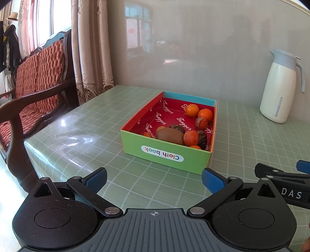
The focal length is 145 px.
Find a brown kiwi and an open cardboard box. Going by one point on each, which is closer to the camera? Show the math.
Brown kiwi: at (170, 136), depth ~ 27.6 cm
Open cardboard box: at (164, 152), depth ~ 24.8 cm
Depths: 24.8 < 27.6
Answer: open cardboard box
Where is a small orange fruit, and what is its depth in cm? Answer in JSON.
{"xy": [191, 138], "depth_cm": 26.9}
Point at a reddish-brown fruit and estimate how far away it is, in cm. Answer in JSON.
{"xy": [201, 123], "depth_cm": 35.2}
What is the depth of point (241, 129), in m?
0.368
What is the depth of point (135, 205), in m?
0.195
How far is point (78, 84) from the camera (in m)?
0.665
